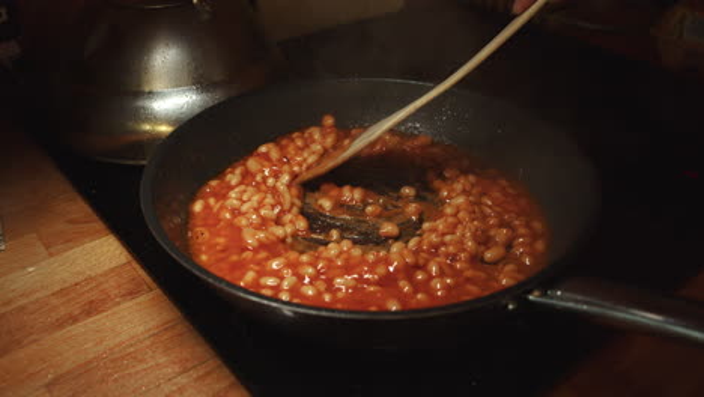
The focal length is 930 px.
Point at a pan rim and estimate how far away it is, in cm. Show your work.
Location: (307, 309)
Edges: (145, 169), (519, 295)
Size in the image = sqrt((519 - 145)^2 + (295 - 169)^2) = 395 px
Physical size: about 23.8 cm
Depth = focal length * physical size / size in the image = 930 * 23.8 / 395 = 56.0 cm
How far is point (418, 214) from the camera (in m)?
0.769
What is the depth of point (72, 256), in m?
0.729
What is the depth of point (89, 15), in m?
0.816
